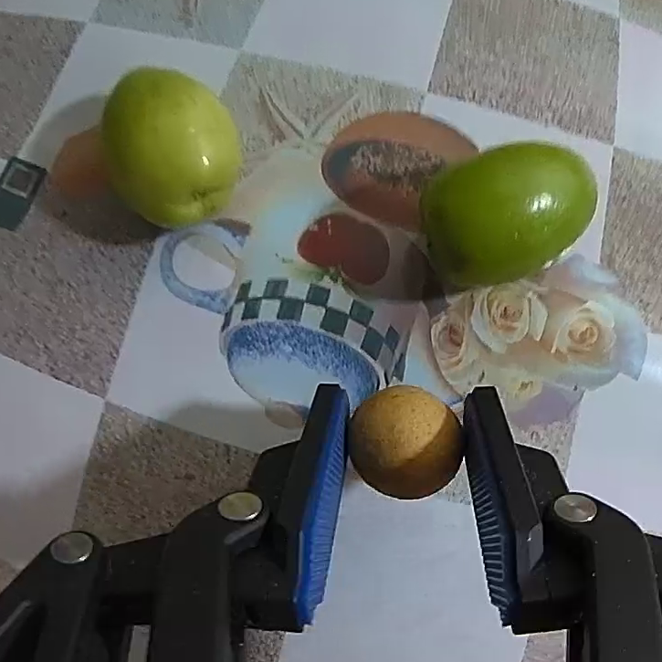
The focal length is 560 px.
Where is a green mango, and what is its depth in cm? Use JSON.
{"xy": [504, 214], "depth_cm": 13.4}
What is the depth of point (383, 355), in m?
0.152
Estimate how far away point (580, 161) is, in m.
0.150
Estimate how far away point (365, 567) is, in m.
0.132
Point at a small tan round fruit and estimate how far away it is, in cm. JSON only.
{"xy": [407, 440], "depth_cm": 10.6}
